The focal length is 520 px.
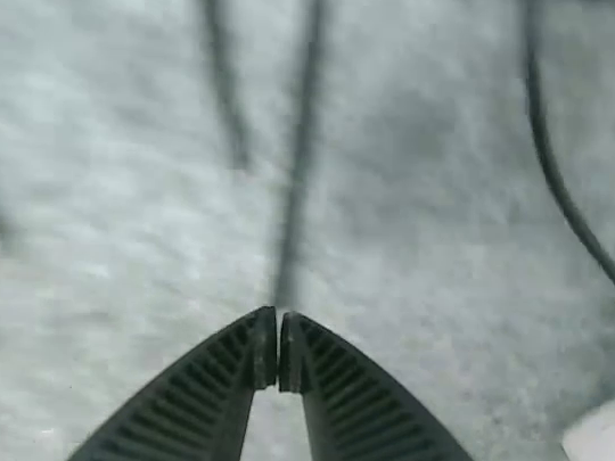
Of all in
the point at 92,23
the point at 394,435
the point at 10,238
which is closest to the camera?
the point at 394,435

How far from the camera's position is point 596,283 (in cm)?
16.1

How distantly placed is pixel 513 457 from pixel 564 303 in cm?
6.5

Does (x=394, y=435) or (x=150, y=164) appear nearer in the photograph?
(x=394, y=435)

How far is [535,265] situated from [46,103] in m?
0.150

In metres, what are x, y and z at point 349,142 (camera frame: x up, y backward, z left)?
(0.025, -0.145, -0.012)

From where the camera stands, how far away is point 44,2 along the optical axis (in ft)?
0.434

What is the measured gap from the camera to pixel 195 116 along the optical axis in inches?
5.63

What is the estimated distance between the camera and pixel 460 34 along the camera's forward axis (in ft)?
0.437

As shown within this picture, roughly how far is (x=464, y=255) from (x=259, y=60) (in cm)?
8.3

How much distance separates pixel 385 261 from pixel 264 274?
3.8 centimetres

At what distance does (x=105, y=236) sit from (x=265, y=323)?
66mm

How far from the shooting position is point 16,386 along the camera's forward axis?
18.2 centimetres

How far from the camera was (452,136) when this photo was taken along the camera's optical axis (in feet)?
0.471

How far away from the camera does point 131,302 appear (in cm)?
16.7

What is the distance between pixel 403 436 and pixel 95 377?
12.9 centimetres

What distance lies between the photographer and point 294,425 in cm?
18.5

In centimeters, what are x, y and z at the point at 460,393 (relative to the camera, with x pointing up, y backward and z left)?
(-5.6, -17.8, -5.3)

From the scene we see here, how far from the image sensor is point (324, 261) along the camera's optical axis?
160 mm

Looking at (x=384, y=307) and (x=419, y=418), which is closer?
(x=419, y=418)

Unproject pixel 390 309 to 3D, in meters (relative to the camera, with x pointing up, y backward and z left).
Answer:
(-0.025, -0.166, -0.027)

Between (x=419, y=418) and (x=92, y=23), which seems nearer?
(x=419, y=418)

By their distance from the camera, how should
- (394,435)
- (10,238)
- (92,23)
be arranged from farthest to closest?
(10,238) > (92,23) > (394,435)
